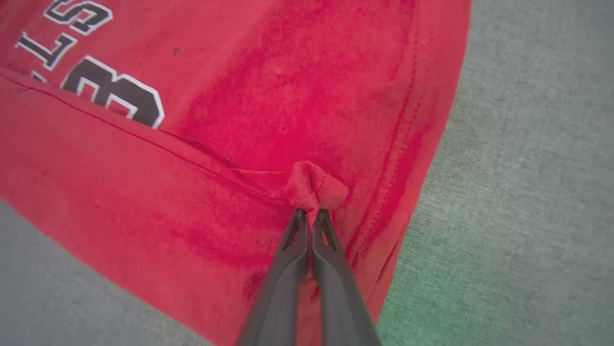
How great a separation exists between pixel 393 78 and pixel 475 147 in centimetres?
5.0

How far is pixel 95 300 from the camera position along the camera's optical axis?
0.129 metres

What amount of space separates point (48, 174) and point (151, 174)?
72mm

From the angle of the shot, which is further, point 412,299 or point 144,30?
point 144,30

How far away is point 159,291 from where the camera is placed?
0.389 feet

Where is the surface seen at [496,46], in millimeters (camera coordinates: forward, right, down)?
(115, 95, -73)

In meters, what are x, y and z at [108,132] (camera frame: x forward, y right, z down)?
(0.128, -0.110, -0.032)

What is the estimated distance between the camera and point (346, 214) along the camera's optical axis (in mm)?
107

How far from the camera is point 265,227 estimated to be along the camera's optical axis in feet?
0.357

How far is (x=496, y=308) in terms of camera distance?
98 mm

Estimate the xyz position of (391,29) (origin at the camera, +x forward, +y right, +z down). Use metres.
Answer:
(0.116, 0.042, -0.080)

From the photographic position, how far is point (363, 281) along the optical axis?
0.333ft

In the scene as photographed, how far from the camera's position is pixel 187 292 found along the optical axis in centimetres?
11.4

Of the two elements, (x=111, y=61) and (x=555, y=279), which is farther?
(x=111, y=61)

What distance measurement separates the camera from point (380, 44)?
0.378ft

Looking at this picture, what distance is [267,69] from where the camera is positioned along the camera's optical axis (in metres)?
0.121

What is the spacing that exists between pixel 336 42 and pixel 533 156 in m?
0.107

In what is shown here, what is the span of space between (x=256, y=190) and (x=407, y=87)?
8.5 cm

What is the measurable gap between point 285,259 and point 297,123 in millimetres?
70

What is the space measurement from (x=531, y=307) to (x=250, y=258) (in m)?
0.123

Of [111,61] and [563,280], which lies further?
[111,61]
